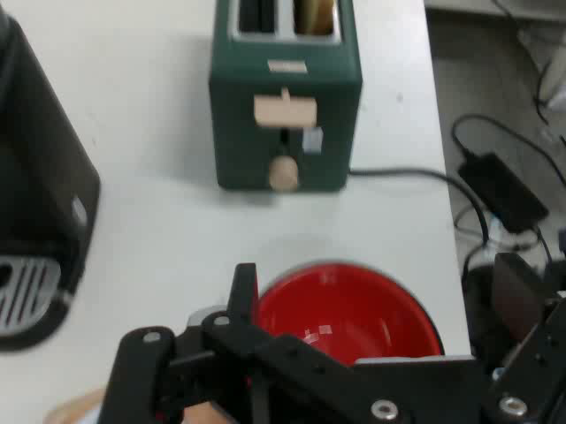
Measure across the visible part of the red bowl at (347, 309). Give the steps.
Actual span ≈ 14.8 cm
Edge pixels: (274, 283), (442, 351)
Span in pixels = √((442 − 274)² + (351 − 283)²) = 181 px
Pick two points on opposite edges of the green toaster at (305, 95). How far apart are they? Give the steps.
Actual span ≈ 12.2 cm
Edge pixels: (210, 95), (360, 95)
Span in pixels = 360 − 210 = 150 px
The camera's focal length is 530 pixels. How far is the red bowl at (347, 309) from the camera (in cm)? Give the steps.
Distance = focal length × actual span ÷ span in pixels = 530 × 14.8 ÷ 181 = 43.3 cm
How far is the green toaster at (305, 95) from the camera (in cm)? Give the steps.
Distance = focal length × actual span ÷ span in pixels = 530 × 12.2 ÷ 150 = 43.1 cm
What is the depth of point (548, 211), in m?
1.209
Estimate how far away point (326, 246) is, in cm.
52.9
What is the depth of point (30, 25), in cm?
68.1
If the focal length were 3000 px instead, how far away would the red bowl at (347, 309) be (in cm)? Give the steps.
Distance = focal length × actual span ÷ span in pixels = 3000 × 14.8 ÷ 181 = 245.3 cm
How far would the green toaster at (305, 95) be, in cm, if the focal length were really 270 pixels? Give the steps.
Distance = focal length × actual span ÷ span in pixels = 270 × 12.2 ÷ 150 = 22.0 cm
